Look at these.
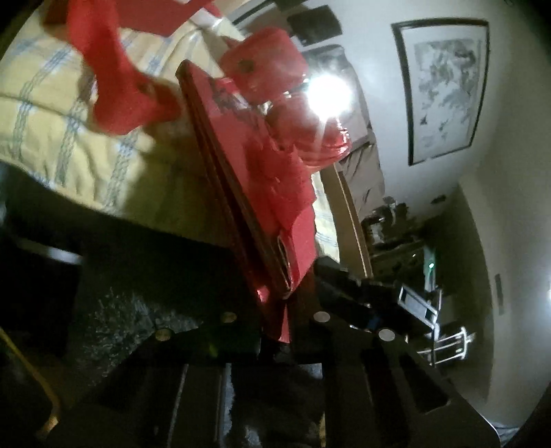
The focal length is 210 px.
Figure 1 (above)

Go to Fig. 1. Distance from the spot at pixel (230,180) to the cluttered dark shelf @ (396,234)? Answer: about 137.9 inches
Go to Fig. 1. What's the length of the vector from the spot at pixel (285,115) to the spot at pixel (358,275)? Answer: about 13.3 inches
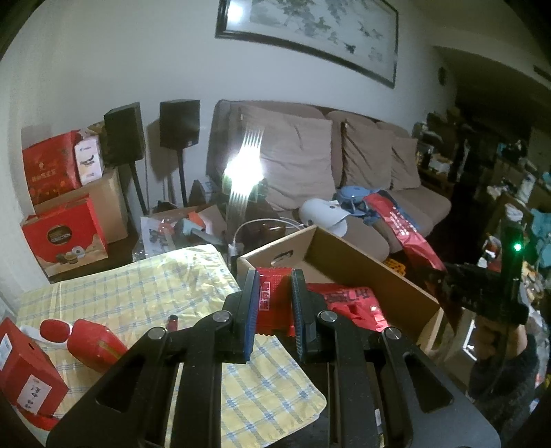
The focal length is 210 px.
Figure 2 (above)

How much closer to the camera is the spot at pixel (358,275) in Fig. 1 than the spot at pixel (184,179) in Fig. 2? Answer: 28.2 inches
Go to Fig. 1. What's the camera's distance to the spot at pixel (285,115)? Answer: about 8.6 inches
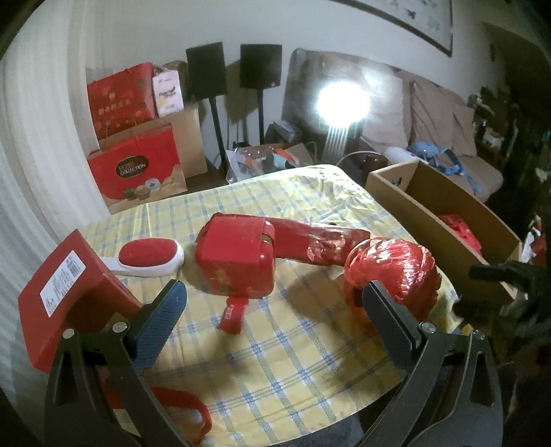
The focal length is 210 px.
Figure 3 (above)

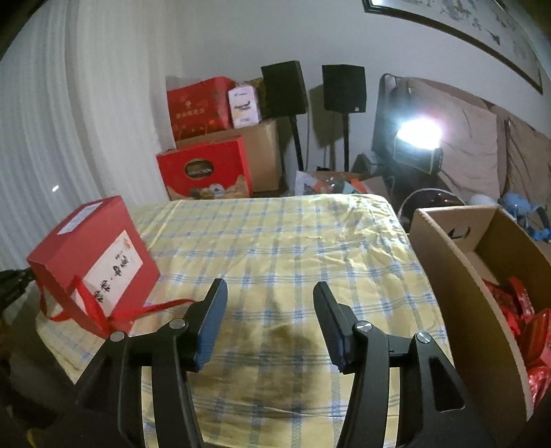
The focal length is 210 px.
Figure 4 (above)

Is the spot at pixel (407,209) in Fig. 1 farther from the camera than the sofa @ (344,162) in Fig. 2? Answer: yes
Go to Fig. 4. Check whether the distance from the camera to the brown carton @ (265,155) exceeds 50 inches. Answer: no
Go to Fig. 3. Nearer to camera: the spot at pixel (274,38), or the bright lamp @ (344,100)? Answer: the bright lamp @ (344,100)
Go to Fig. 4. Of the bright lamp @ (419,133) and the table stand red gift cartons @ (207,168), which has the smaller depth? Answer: the bright lamp
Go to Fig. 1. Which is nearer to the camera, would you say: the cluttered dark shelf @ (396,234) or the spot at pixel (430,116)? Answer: the spot at pixel (430,116)
